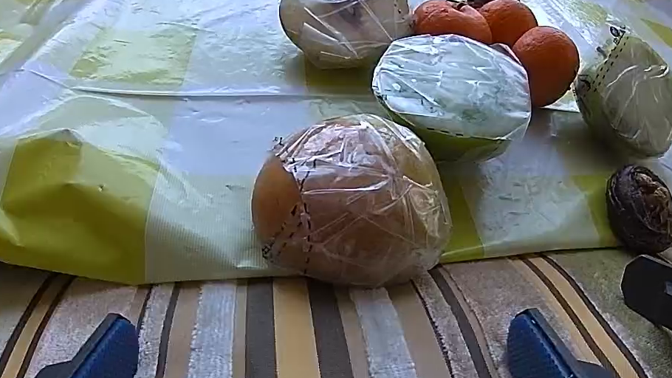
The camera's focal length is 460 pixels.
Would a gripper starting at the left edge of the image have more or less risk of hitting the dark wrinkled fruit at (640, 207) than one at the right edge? Less
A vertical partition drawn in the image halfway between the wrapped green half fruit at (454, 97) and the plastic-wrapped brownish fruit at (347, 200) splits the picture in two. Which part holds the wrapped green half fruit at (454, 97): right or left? Right
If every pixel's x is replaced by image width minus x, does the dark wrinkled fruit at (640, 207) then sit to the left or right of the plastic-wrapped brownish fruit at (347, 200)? Left
